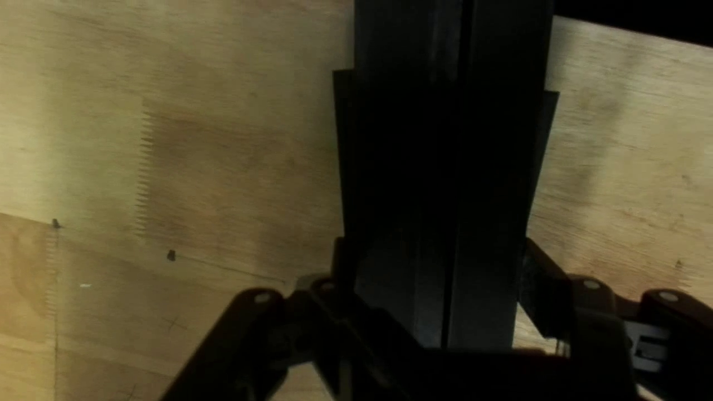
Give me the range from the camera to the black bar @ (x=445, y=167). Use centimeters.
Its depth is about 13.7 centimeters.
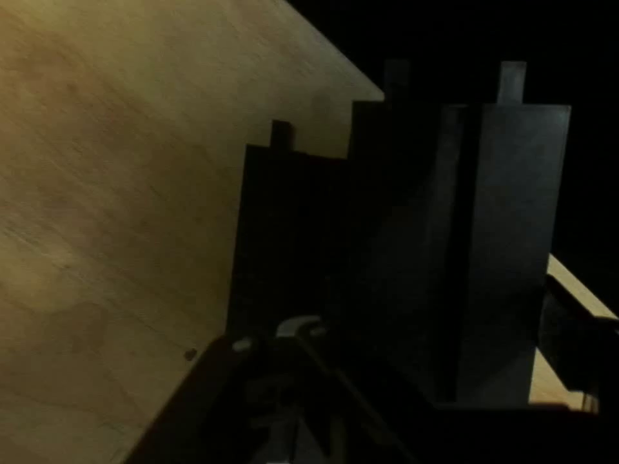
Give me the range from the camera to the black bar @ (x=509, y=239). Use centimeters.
Its depth is about 13.7 centimeters.
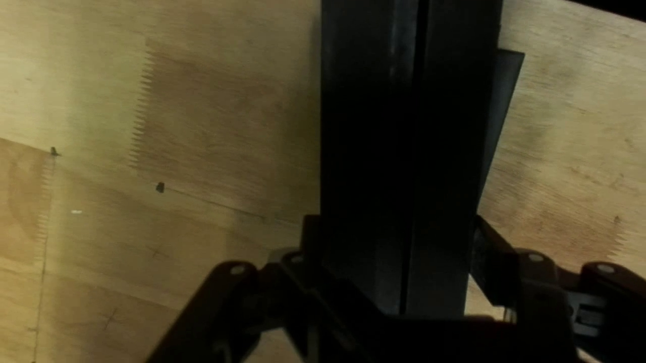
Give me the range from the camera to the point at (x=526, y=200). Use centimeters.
Its depth is about 19.8 centimeters.
